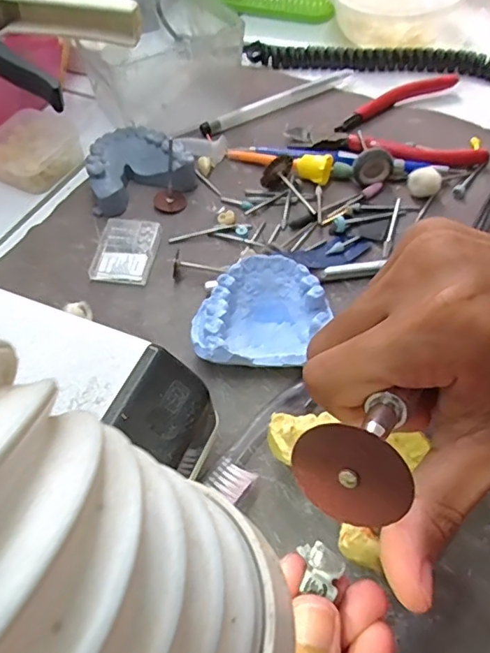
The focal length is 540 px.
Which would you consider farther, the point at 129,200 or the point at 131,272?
the point at 129,200

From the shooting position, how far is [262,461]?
0.25 m

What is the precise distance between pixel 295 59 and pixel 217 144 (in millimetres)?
126

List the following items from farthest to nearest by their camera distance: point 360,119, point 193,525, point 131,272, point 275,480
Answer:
point 360,119
point 131,272
point 275,480
point 193,525

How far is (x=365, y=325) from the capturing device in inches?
7.06

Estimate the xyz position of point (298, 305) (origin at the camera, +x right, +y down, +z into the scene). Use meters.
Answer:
(0.027, -0.010, 0.277)

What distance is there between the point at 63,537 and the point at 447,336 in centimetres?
12.3

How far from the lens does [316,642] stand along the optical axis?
0.15 m

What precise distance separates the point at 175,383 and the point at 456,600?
0.14 m

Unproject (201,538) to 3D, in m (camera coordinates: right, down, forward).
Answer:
(-0.008, 0.037, 0.092)

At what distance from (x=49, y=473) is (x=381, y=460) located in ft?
0.29

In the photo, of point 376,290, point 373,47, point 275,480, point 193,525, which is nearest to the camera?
point 193,525

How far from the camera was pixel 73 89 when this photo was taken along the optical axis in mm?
434

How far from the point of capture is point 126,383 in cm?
19.4

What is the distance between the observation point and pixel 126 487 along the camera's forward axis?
0.256ft

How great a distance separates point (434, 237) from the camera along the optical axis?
17.2 centimetres

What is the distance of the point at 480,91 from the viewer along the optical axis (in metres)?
0.41

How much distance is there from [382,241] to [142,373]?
185 millimetres

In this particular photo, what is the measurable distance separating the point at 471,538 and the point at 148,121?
13.59 inches

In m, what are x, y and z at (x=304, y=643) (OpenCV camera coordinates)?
(0.017, 0.089, 0.148)

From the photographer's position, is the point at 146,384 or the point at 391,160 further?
the point at 391,160

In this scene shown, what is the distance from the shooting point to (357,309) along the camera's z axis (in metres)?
0.18

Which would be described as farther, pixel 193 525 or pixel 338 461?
pixel 338 461
